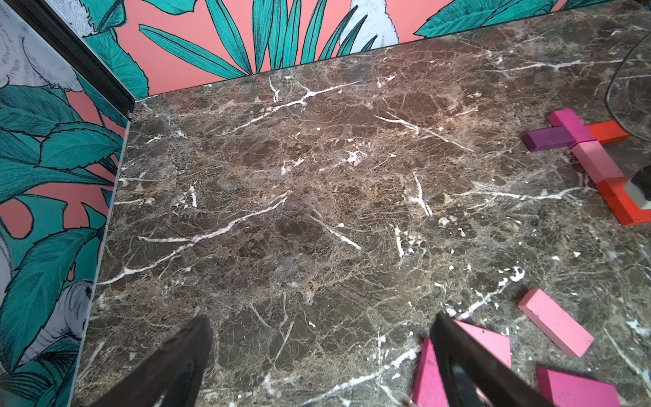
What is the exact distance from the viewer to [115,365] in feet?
0.893

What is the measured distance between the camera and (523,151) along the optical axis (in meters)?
0.363

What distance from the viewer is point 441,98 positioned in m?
0.421

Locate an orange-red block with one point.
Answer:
(608, 132)

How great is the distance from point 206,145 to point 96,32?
261 mm

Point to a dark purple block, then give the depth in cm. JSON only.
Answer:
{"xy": [549, 139], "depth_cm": 35.3}

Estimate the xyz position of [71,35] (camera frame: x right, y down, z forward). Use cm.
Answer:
(-42.3, -25.7, 38.6)

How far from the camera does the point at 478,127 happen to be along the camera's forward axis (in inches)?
15.27

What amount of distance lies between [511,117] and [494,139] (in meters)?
0.061

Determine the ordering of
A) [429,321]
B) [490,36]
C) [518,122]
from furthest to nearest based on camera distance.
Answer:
[490,36] → [518,122] → [429,321]

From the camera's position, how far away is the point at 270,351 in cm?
26.8

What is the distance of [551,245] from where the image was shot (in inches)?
11.79

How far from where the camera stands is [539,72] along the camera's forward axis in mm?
433

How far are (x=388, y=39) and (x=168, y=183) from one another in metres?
0.532

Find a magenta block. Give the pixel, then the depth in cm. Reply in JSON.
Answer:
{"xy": [570, 124], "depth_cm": 36.0}

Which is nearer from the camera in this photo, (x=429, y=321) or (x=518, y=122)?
(x=429, y=321)

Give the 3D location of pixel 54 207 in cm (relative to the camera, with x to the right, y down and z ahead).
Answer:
(-38.5, 1.5, 33.0)

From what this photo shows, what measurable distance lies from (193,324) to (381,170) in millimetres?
325

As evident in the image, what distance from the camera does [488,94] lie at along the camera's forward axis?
418mm

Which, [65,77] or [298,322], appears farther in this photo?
[65,77]
